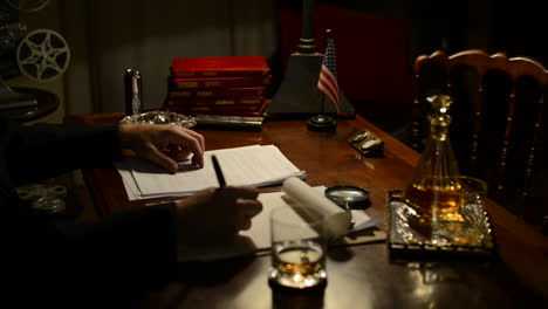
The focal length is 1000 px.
Query: Estimate the real-world distance between the silver tray near (x=435, y=242) and the red leather book near (x=216, y=102). Use a full sentence.
Result: Taking depth into account, the silver tray near (x=435, y=242) and the red leather book near (x=216, y=102) are 2.8 feet apart.
Query: I need the length of the red leather book near (x=216, y=102). Use a full sentence.
Result: Measured end to end, the red leather book near (x=216, y=102) is approximately 0.7 feet.
Query: What's the camera depth reading for the red leather book near (x=216, y=102)? Use a full sentence.
Result: The camera is separated from the red leather book near (x=216, y=102) by 7.4 feet.
